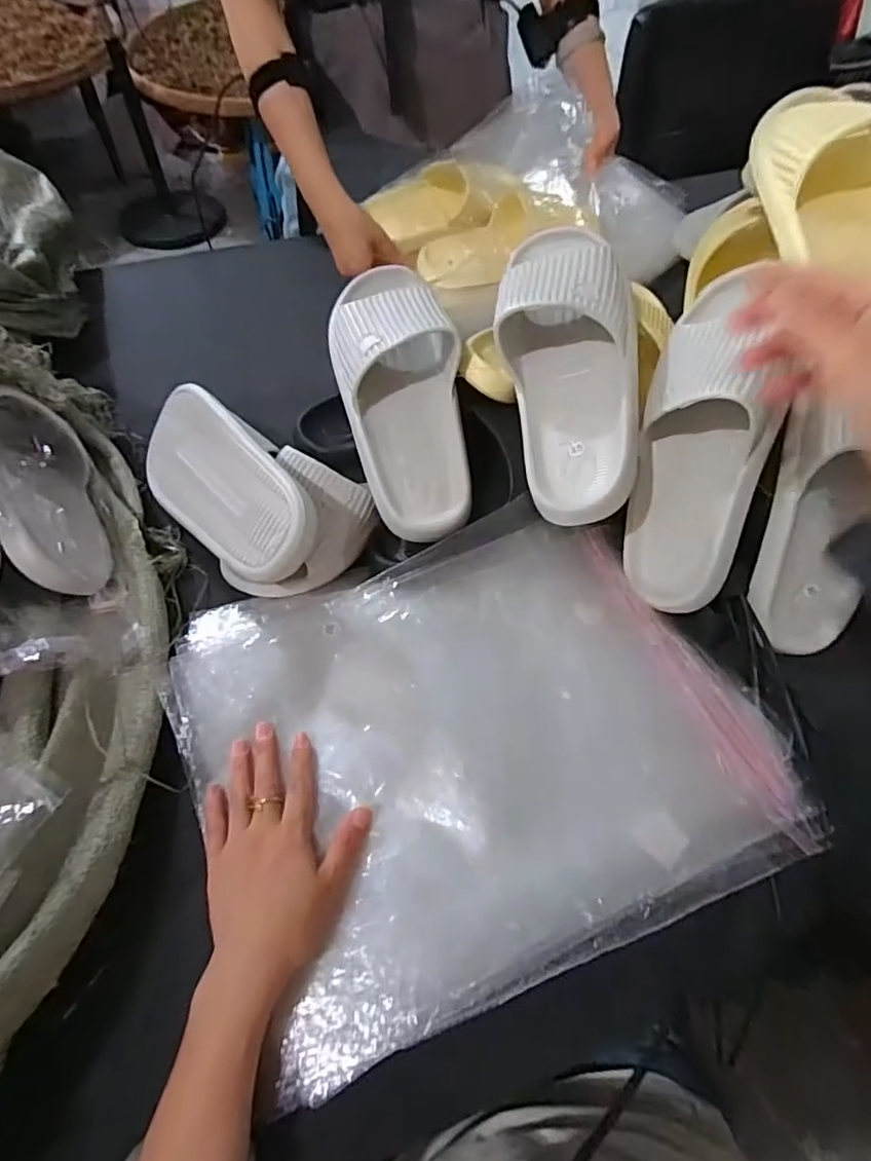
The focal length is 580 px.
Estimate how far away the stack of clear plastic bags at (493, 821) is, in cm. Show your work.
Edges: (197, 814), (725, 672)
True span parallel to the image plane ≈ 41.3 cm
Span in pixels = √((725 − 197)² + (814 − 672)²) = 547 px
Distance = focal length × true span / span in pixels = 580 × 41.3 / 547 = 43.8 cm
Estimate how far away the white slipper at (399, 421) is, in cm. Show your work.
Edges: (373, 268), (446, 536)
True span parallel to the image plane ≈ 25.4 cm
Span in pixels = √((446 − 373)² + (536 − 268)²) = 278 px
Distance = focal length × true span / span in pixels = 580 × 25.4 / 278 = 53.0 cm
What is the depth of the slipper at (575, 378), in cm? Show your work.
Edges: (550, 231), (596, 523)
True span parallel to the image plane ≈ 25.3 cm
Span in pixels = √((596 − 550)² + (523 − 231)²) = 296 px
Distance = focal length × true span / span in pixels = 580 × 25.3 / 296 = 49.6 cm
